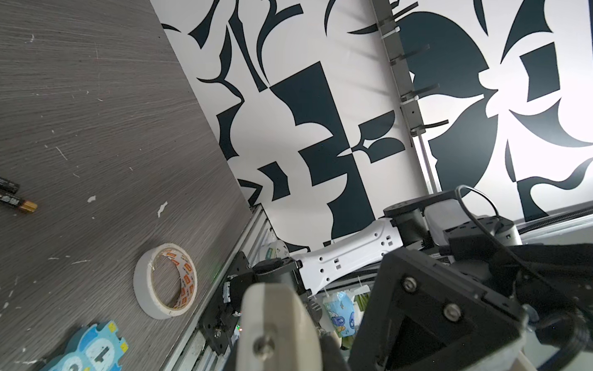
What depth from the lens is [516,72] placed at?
0.615m

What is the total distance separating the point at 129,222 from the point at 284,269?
23.6 cm

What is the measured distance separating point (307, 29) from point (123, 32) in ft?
1.215

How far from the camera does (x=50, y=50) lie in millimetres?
334

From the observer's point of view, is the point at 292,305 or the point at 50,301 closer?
the point at 292,305

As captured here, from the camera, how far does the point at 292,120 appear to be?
70.1 cm

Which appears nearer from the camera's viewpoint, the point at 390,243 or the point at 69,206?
the point at 69,206

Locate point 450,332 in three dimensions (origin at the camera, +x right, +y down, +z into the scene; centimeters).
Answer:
(7.2, 6.4, 13.2)

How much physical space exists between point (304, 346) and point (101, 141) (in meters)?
0.407

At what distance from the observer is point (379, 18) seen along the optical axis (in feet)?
1.949

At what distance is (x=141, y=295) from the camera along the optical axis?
33.1 cm

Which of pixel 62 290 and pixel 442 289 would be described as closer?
pixel 442 289

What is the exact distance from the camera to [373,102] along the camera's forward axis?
667 millimetres

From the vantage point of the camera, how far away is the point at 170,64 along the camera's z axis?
0.586 meters

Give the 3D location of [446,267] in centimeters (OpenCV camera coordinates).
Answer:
(8.6, 4.4, 16.3)

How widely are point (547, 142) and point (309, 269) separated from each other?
0.604 metres

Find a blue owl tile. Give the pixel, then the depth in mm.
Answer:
(84,367), 242 mm

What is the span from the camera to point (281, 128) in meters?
0.712
